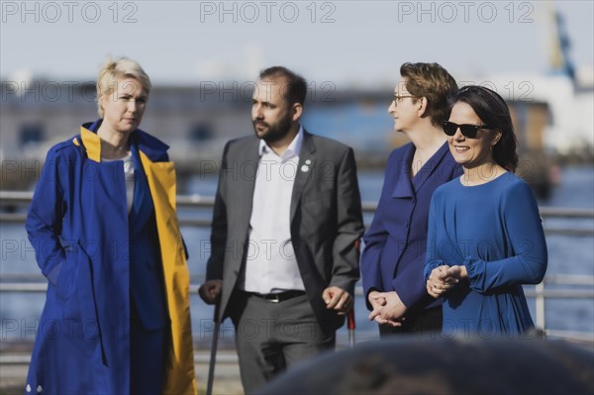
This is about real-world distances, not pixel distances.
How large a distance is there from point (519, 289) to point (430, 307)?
1.12 meters

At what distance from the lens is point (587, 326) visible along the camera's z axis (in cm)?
3816

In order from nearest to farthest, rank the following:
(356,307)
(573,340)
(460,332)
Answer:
(460,332), (573,340), (356,307)

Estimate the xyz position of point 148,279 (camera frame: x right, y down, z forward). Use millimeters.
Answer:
(-571, 315, 9297)

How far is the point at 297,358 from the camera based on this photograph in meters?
9.61

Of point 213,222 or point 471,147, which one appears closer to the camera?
point 471,147

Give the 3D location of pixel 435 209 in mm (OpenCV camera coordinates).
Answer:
(450, 39, 7914)

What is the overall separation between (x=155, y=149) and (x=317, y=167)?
0.71 m

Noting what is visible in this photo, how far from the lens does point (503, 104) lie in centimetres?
787

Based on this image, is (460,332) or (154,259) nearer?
(460,332)

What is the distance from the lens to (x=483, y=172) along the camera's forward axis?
7.77 m

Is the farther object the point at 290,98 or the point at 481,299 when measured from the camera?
the point at 290,98

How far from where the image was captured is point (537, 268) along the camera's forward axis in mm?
7477

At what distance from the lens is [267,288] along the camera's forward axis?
9.63m

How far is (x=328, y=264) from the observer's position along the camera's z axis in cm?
986

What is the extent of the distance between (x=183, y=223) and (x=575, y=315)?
28763 mm

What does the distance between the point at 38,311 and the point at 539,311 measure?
71.1 feet

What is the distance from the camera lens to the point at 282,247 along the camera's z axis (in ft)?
31.6

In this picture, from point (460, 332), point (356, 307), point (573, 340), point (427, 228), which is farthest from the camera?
point (356, 307)

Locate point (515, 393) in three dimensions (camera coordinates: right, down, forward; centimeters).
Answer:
(33, 29, 362)

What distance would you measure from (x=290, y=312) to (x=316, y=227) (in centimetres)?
36

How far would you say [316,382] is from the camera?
364 centimetres

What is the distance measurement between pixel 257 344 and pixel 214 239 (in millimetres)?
574
